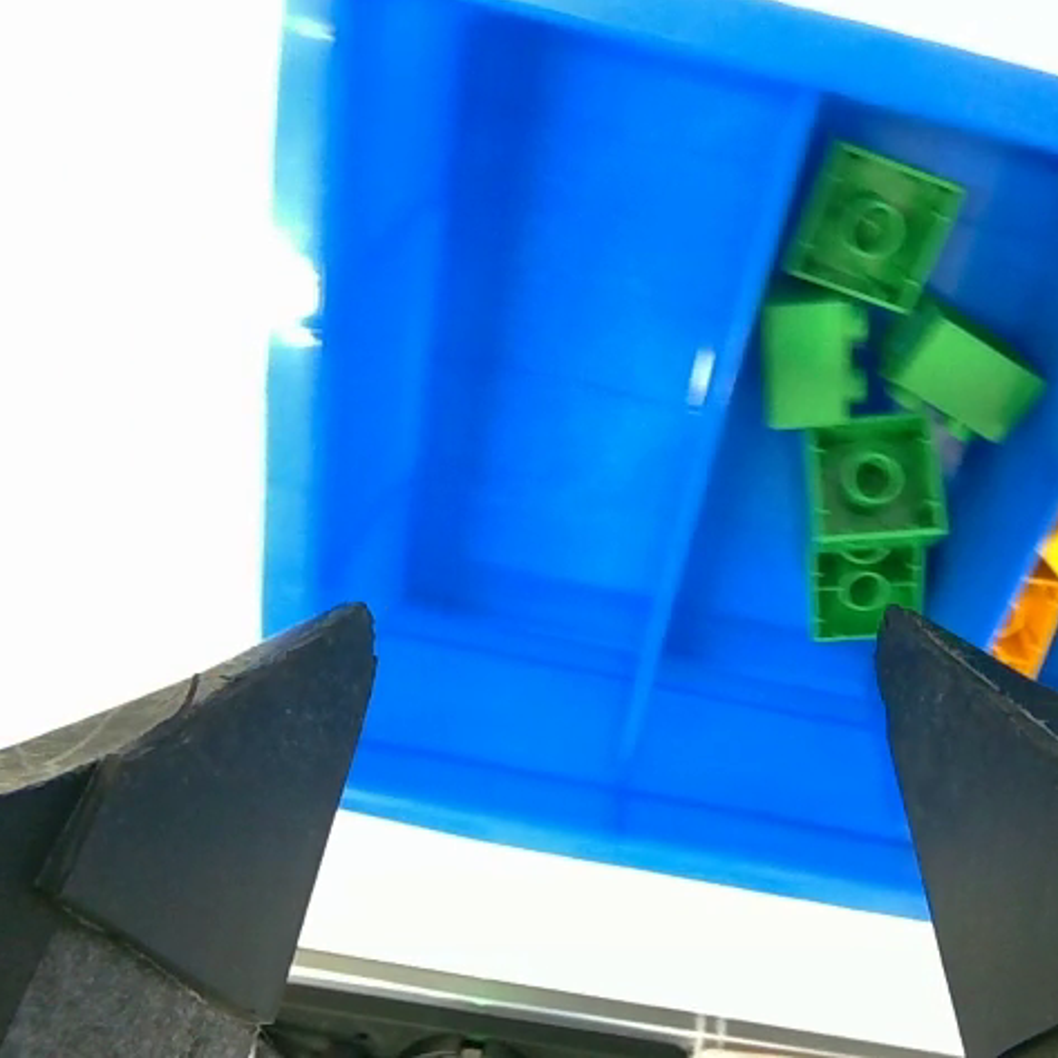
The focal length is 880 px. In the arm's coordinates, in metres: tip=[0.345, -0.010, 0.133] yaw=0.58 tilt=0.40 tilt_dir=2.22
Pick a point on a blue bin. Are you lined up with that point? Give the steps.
Blue bin: at (479, 320)
Where the gripper would land: (651, 391)
Gap right in the picture ~ -0.048 m
Gap up in the picture ~ 0.021 m
Picture right, in the arm's axes = (cos(yaw), sin(yaw)) = (cos(0.58), sin(0.58)) = (0.836, 0.548)
Picture up, in the arm's axes = (-sin(yaw), cos(yaw)) = (-0.548, 0.836)
Move = gap right * picture right + gap up * picture up = -0.048 * (0.836, 0.548) + 0.021 * (-0.548, 0.836) = (-0.052, -0.009) m
Goal = tip + move = (0.345, -0.010) + (-0.052, -0.009) = (0.293, -0.019) m
Distance to move = sqrt((-0.052)**2 + (-0.009)**2) = 0.053 m
Lined up (within 0.02 m)? 0.053 >= 0.02, so no
